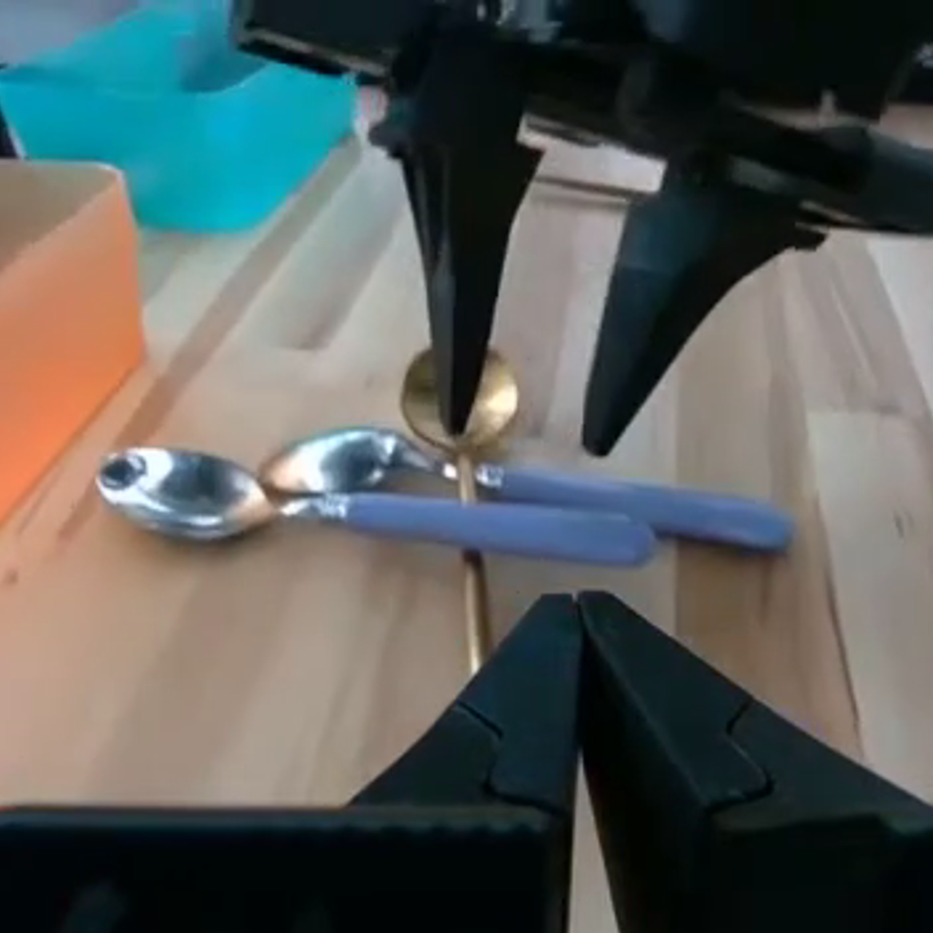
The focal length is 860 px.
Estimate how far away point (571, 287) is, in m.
0.371
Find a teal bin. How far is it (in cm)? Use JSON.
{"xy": [213, 147], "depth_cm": 38.9}
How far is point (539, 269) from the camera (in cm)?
38.4
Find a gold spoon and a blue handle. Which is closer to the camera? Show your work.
Gold spoon: pixel (502, 393), depth: about 30.4 cm
Blue handle: pixel (507, 528), depth: about 23.8 cm
Depths: 23.8 < 30.4
Closer: blue handle
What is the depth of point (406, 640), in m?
0.226
